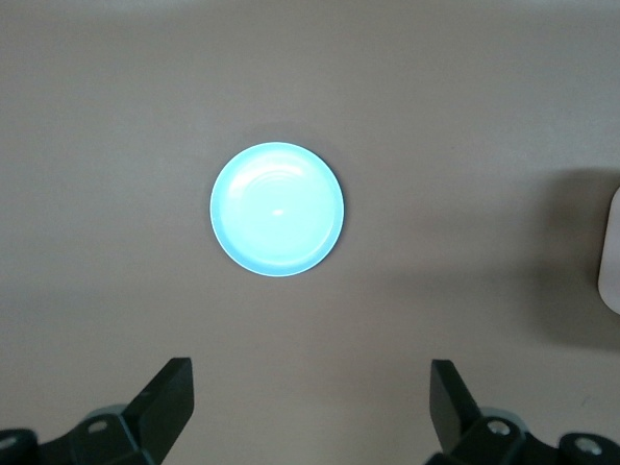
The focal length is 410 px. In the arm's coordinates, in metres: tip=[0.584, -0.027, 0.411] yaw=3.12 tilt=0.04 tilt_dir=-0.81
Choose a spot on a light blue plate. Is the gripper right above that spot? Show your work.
Light blue plate: at (276, 198)
Spot straight below the gripper: (337, 254)
Error right in the image: about -0.085 m
Error up in the image: about 0.082 m
Image right, in the arm's axes = (cos(yaw), sin(yaw)) = (cos(3.12), sin(3.12)) = (-1.000, 0.022)
Image up, in the arm's axes = (-sin(yaw), cos(yaw)) = (-0.022, -1.000)
Move = error right * image right + error up * image up = -0.085 * (-1.000, 0.022) + 0.082 * (-0.022, -1.000) = (0.083, -0.084) m
Goal = tip + move = (0.584, -0.027) + (0.083, -0.084) = (0.667, -0.111) m
Distance to move = sqrt(0.083^2 + (-0.084)^2) = 0.118 m
Lined up (within 0.02 m)? 0.118 >= 0.02, so no
